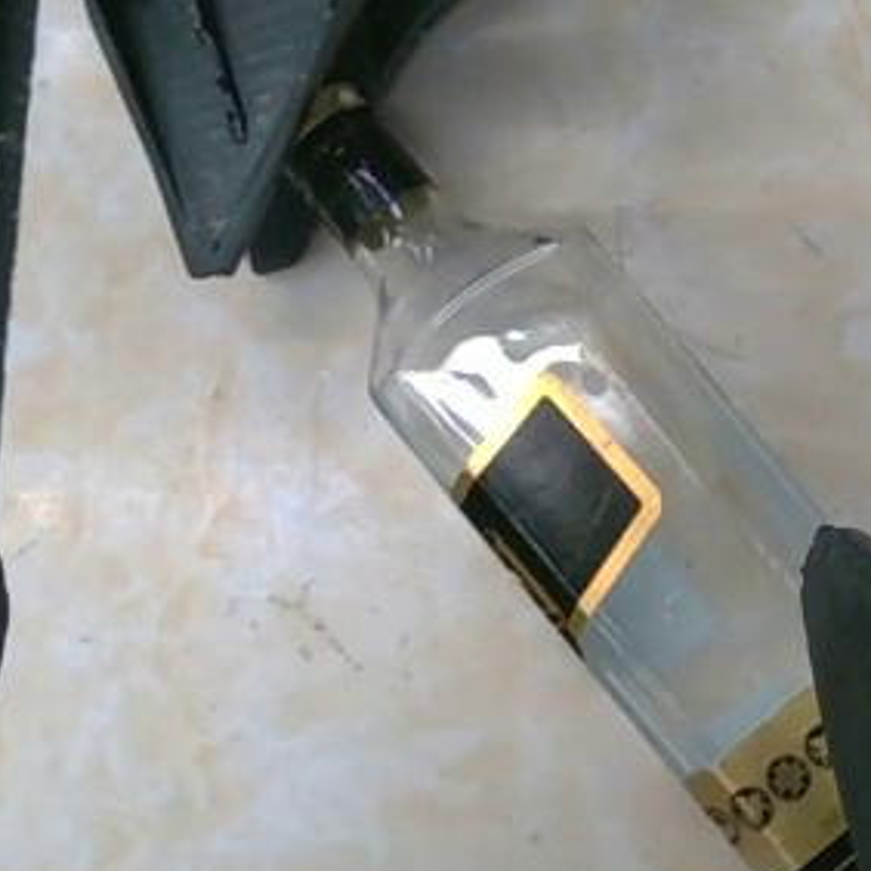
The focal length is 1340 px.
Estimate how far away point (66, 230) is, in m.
0.396
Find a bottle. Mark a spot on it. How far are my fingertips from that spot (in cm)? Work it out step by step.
Where the fingertips would meet: at (403, 564), depth ~ 14.9 cm
Bottle: at (606, 471), depth ~ 29.6 cm
Forward = object depth - fingertip depth = 29.6 - 14.9 = 14.7 cm
Right of the fingertips ~ 4.1 cm
Down from the fingertips ~ 0.0 cm
Total distance = sqrt(forward**2 + right**2 + down**2) = sqrt(14.7**2 + 4.1**2 + 0.0**2) = 15.3 cm
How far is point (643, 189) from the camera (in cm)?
37.8
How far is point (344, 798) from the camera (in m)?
0.355
